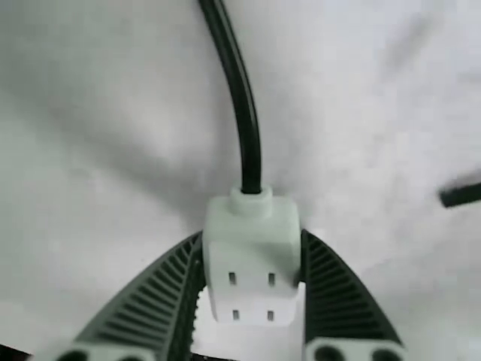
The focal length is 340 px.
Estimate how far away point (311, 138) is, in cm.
10.8
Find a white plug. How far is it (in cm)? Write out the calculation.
Location: (251, 236)
Edges: (204, 256), (300, 256)
Span in pixels = 300 - 204 = 96 px
Physical span: about 3.0 cm
Distance = focal length * physical span / span in pixels = 340 * 3.0 / 96 = 10.6 cm
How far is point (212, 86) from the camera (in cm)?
9.8
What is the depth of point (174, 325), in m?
0.085
